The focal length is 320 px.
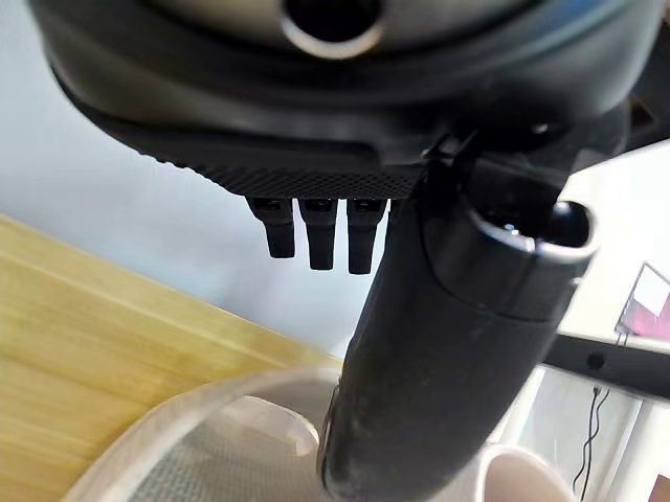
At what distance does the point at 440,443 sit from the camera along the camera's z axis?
0.075 metres

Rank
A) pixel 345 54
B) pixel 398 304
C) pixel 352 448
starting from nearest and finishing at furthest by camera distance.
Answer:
pixel 345 54 → pixel 398 304 → pixel 352 448

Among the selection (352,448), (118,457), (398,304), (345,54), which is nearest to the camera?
(345,54)

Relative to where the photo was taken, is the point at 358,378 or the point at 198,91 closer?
the point at 198,91

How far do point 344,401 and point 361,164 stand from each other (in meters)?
0.057

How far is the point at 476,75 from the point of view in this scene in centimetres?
4.4

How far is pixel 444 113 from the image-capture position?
0.050 meters

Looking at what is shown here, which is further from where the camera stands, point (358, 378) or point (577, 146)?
point (358, 378)

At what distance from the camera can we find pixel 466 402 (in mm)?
68

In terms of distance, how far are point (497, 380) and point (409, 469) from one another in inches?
1.47

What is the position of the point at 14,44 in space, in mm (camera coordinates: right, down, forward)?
(-205, -132, 187)

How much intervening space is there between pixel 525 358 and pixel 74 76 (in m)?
0.090

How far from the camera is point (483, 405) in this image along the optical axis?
6.8 cm

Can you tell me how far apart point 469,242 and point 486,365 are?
0.027 m

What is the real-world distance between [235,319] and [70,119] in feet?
0.528

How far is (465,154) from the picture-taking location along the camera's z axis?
5.3 centimetres

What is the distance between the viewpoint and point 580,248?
2.04 inches

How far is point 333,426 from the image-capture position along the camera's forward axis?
8.9 centimetres

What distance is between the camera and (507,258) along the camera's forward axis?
0.166ft

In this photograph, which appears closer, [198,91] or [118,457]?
[198,91]

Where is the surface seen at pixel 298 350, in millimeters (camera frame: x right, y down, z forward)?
(-37, 62, 224)

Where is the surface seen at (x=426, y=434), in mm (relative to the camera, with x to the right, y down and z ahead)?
(17, 40, 74)

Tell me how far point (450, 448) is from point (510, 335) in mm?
36
